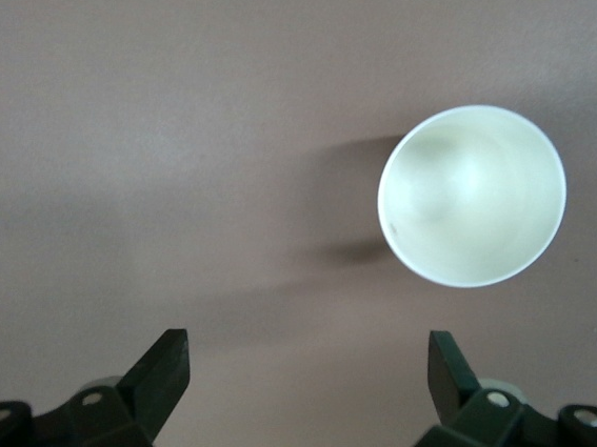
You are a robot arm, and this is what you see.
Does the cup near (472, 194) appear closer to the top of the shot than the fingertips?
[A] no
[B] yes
[B] yes
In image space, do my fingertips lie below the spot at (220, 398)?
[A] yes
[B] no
[B] no
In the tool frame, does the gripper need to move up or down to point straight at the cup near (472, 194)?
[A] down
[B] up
[B] up
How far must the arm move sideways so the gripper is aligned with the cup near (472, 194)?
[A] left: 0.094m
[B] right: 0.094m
[B] right: 0.094m
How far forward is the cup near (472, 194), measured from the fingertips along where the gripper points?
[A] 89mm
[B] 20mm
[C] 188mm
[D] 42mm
[A] 89mm
